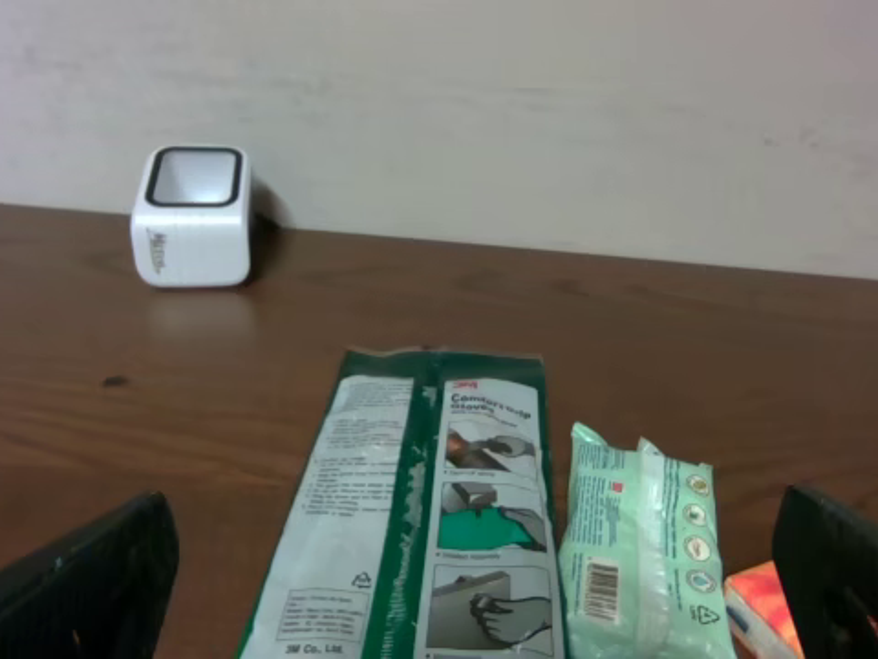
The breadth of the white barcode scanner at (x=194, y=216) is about 9.0 centimeters.
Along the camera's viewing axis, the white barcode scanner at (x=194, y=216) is 45.8 centimeters out.
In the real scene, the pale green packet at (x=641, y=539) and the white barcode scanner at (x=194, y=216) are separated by 39.0 centimeters, point to point.
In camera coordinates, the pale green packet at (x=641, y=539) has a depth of 28.4 centimeters.
